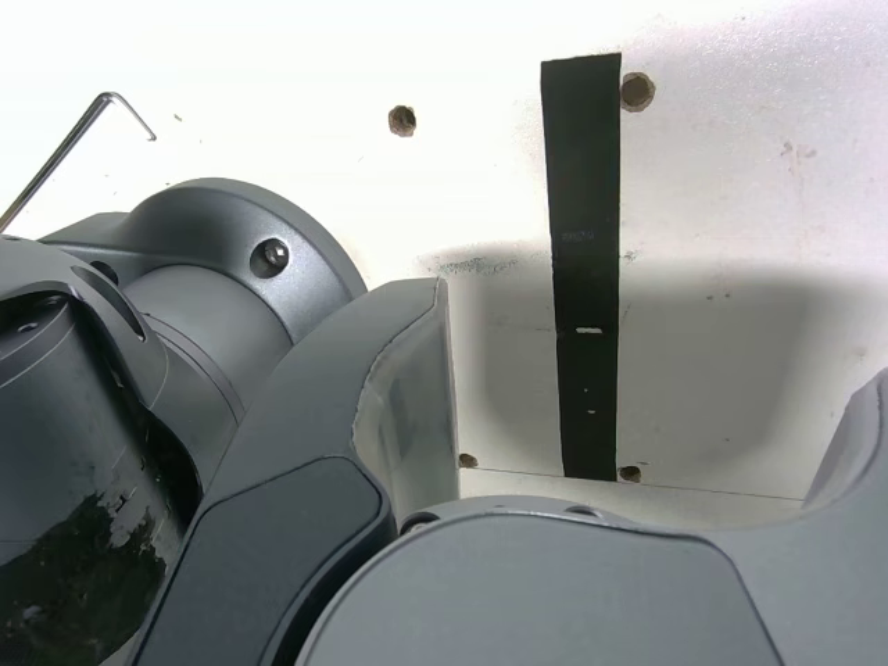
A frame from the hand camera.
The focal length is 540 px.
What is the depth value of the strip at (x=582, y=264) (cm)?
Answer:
The strip at (x=582, y=264) sits about 16.6 cm away.
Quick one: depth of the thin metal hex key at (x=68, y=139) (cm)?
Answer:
Close to 19.1 cm.
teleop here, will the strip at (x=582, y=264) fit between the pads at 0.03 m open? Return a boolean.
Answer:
true
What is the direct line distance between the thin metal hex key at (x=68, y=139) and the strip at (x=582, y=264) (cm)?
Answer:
Around 18.4 cm, point to point.
